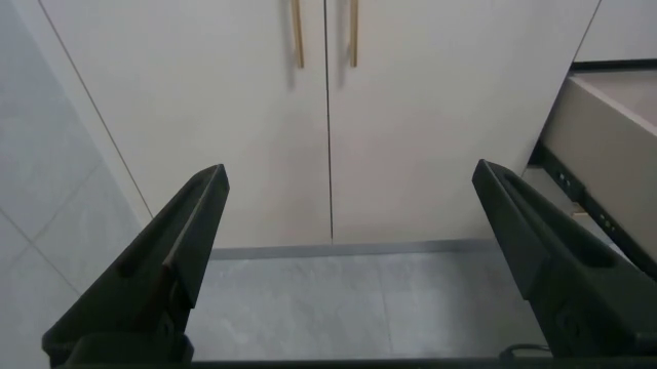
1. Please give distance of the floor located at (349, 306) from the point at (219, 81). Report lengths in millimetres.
approximately 581 millimetres
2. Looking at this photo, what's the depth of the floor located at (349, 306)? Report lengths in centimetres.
approximately 80.9 centimetres
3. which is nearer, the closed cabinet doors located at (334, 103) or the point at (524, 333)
the closed cabinet doors located at (334, 103)
